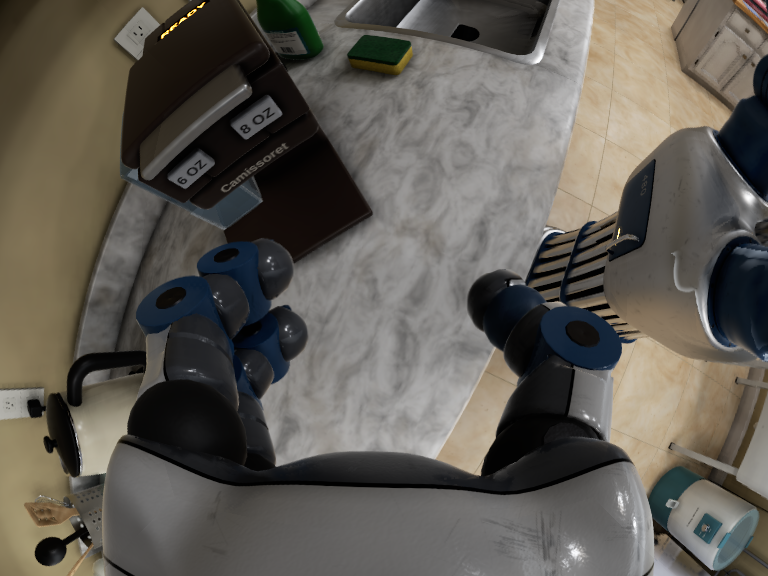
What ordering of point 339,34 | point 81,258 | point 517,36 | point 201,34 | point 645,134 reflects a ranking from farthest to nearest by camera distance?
1. point 645,134
2. point 517,36
3. point 339,34
4. point 81,258
5. point 201,34

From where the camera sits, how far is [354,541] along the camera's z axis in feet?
0.079

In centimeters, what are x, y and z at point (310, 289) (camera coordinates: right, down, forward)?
(-9.7, 0.2, 39.9)

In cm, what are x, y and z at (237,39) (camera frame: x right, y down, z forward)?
(-8.5, -14.5, 12.5)

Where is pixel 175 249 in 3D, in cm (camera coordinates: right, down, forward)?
(-36.8, -6.8, 45.8)

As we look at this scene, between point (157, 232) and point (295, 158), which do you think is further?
point (157, 232)

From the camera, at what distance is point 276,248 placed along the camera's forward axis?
0.097 metres

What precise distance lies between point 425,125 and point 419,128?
0.010 metres

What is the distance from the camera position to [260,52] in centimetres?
12.7

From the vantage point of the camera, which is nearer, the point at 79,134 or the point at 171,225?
the point at 79,134

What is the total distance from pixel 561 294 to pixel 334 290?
657 mm

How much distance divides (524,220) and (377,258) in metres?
0.196

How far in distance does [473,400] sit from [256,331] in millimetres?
1265

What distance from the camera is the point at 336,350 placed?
0.382 metres

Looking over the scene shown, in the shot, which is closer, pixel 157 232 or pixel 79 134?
pixel 79 134

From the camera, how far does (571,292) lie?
2.333 ft

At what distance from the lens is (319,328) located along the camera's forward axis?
0.390m

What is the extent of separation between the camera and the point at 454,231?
0.375m

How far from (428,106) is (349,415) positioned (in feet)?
1.474

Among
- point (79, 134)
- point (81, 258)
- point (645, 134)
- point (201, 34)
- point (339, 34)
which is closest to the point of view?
point (201, 34)

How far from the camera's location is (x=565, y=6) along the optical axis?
1.287 feet

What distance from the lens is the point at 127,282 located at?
45.6cm
